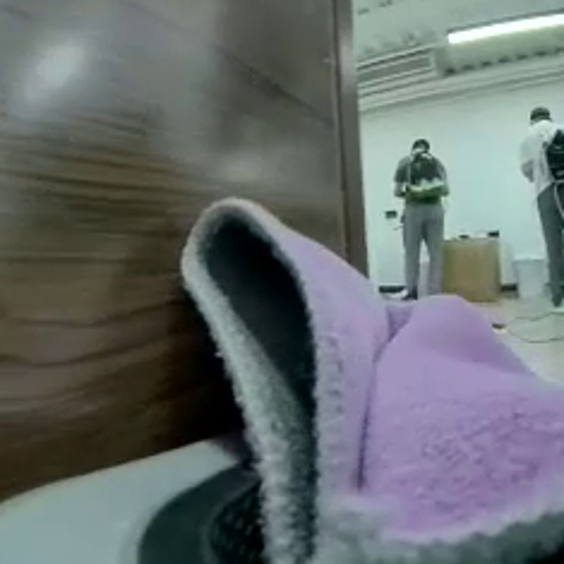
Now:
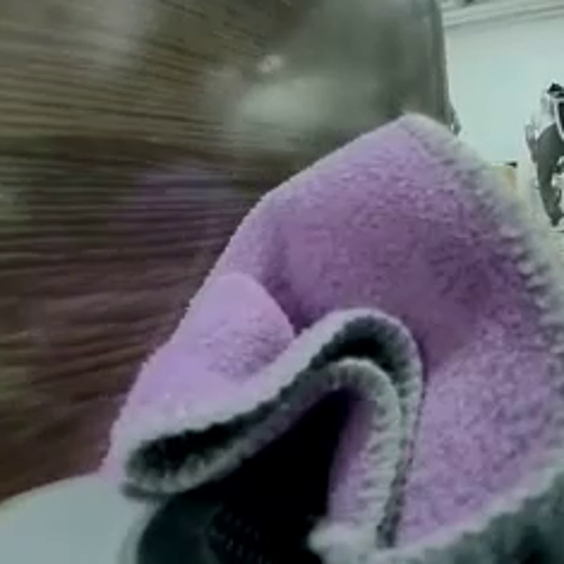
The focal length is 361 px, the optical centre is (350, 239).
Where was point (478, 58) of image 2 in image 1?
[460, 128]
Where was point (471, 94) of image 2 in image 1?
[456, 163]
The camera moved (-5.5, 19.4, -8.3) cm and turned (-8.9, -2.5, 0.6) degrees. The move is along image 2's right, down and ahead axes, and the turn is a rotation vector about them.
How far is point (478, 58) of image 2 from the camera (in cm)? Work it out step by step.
Match in image 1: (460, 128)
Lens distortion: too large to triangulate
Depth ≈ 418.6 cm
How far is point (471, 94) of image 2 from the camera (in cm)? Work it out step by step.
Match in image 1: (456, 163)
Lens distortion: too large to triangulate
Depth ≈ 430.1 cm
